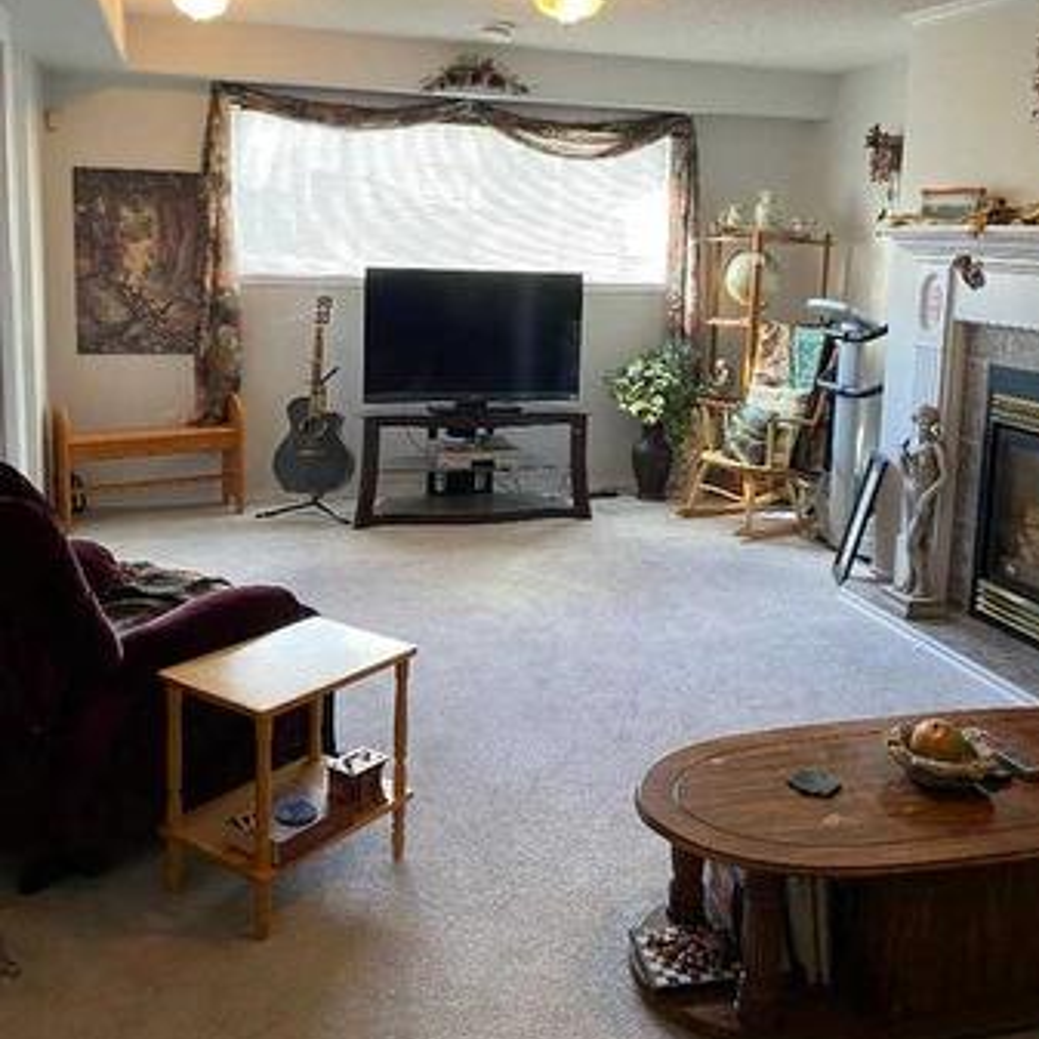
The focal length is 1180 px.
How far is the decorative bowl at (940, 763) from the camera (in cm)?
243.0
